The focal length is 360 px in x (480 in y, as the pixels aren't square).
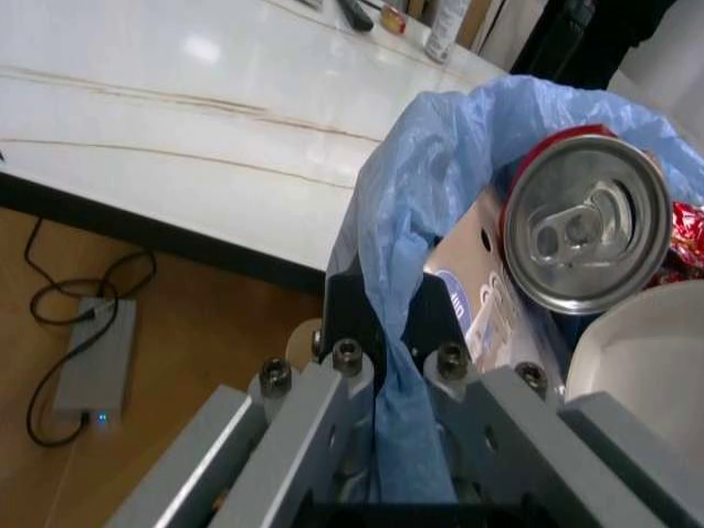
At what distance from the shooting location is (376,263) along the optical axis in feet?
0.32

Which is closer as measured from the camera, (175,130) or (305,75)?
(175,130)

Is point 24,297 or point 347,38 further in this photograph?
point 24,297

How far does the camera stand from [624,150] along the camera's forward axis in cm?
12.0

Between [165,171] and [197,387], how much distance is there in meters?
0.80

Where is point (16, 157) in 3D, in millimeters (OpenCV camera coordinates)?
(-258, -61, 268)

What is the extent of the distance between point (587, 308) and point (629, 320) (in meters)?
0.01

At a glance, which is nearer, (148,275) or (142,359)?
(142,359)

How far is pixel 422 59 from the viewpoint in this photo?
2.592 feet

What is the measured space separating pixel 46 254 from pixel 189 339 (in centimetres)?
44.7

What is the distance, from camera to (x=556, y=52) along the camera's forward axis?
923 mm

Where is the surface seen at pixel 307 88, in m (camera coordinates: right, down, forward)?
(-0.063, -0.187, 0.504)

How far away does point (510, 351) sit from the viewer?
138mm

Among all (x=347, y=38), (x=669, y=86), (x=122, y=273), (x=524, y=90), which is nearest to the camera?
(x=524, y=90)

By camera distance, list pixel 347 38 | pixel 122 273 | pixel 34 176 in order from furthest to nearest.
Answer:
pixel 122 273 → pixel 347 38 → pixel 34 176

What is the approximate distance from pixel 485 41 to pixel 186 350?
2.24m

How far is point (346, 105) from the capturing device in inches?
20.58

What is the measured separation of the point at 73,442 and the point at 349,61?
0.89 m

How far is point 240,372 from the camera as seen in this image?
1070 mm

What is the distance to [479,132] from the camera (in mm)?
140

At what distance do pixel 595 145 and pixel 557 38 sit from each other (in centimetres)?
99.5

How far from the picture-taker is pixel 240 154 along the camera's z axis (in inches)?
14.64

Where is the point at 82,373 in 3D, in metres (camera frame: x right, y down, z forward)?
(-0.665, 0.203, 0.860)
